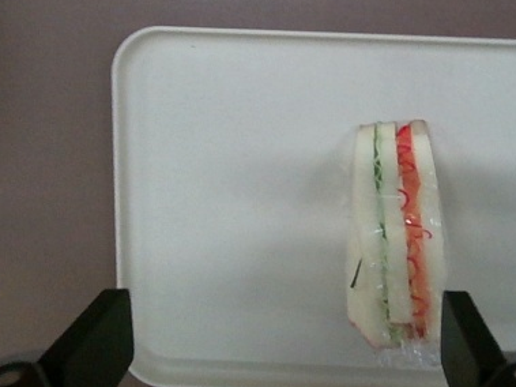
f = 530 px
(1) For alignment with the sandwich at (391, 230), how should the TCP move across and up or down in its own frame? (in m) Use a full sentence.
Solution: To line the gripper up with the sandwich at (391, 230) in its own frame, it should move 0.049m to the right and 0.033m down.
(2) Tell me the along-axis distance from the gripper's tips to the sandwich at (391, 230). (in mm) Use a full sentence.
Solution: The fingertips would draw even with the sandwich at (391, 230) after a forward move of 146mm.
